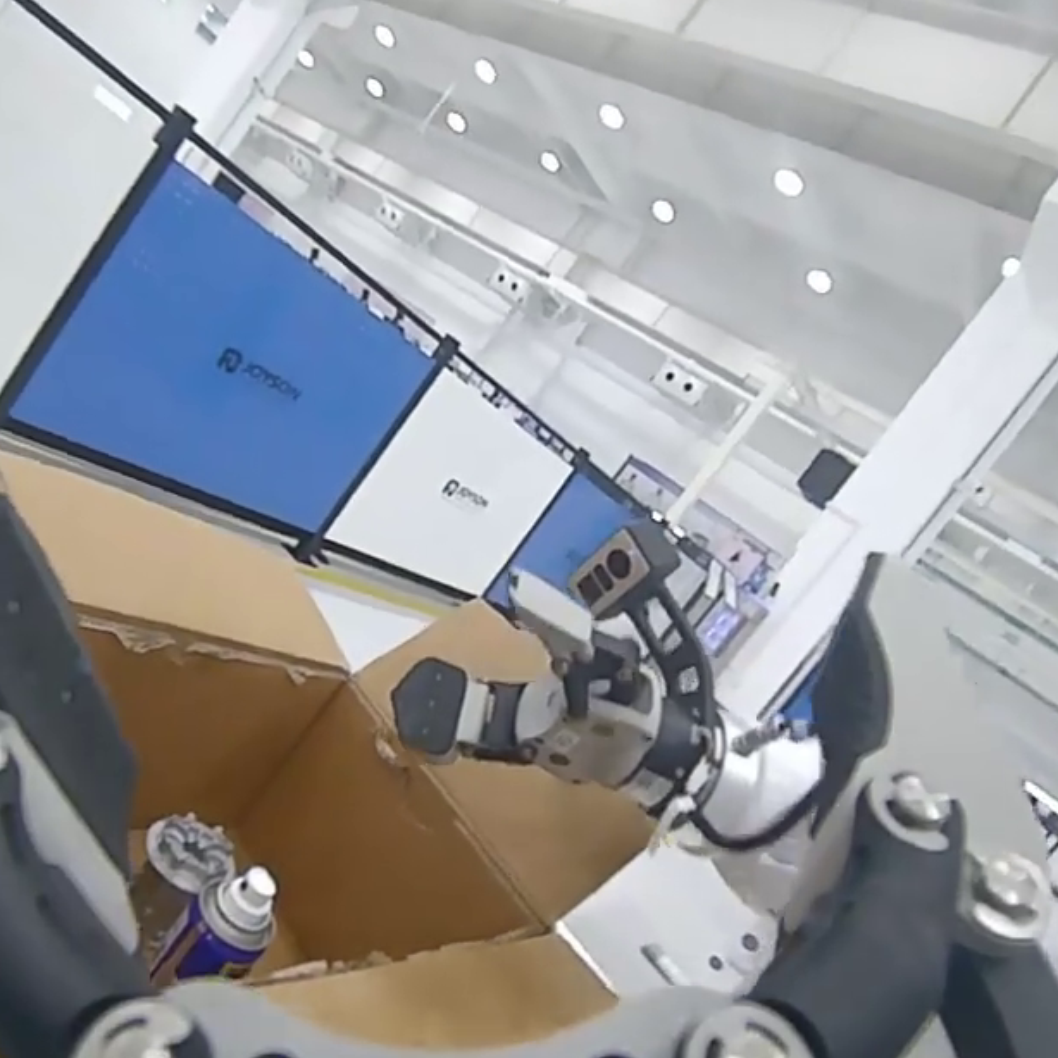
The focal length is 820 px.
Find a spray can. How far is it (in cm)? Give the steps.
Location: (223, 936)
Edges: (188, 912), (259, 957)
Apparent span = sqrt((259 - 188)^2 + (957 - 912)^2) = 84 px
Real span: about 4.1 cm
Distance = focal length * real span / apparent span = 820 * 4.1 / 84 = 40.0 cm
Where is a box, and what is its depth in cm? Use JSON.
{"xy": [436, 874], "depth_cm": 51.9}
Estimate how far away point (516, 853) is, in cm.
51.7
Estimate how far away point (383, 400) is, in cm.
346.4
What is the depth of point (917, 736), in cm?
8.9
